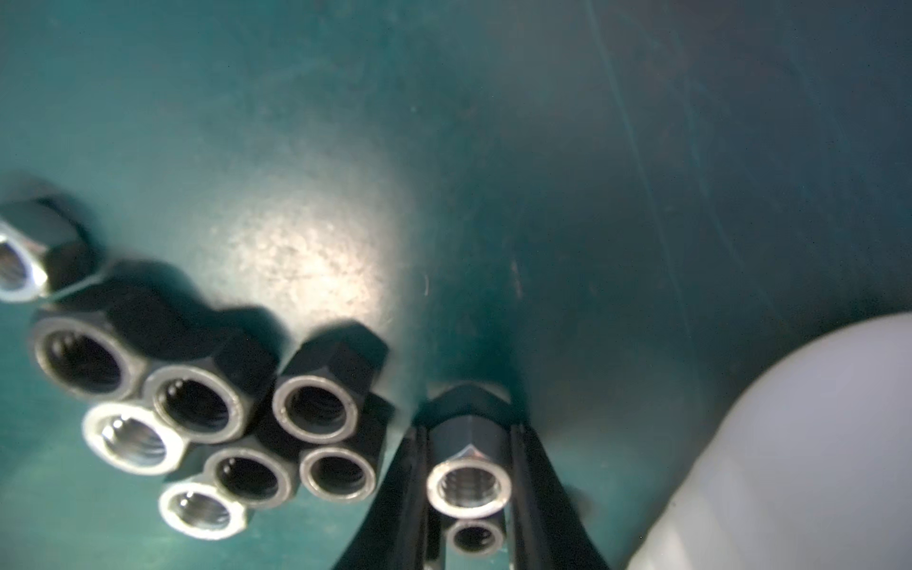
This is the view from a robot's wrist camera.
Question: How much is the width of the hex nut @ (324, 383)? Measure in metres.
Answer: 0.021 metres

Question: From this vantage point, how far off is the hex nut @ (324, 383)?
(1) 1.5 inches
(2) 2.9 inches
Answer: 2

